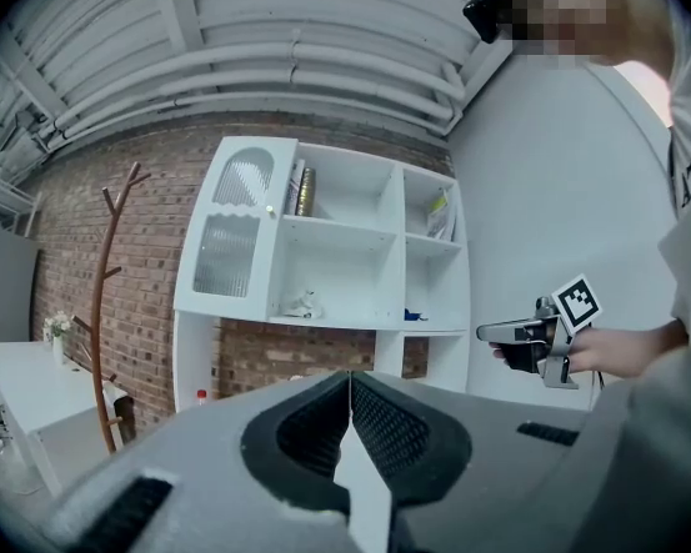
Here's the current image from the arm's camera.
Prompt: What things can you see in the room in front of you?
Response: White cabinet, books, coat rack, flowers in a vase, white table, brick wall, ceiling pipes, a person holding a gripper

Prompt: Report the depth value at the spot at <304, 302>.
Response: ~0.655 metres

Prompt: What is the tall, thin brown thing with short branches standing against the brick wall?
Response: A coat rack

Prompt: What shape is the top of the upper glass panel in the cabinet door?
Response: The top of the upper glass panel is a rounded arch.

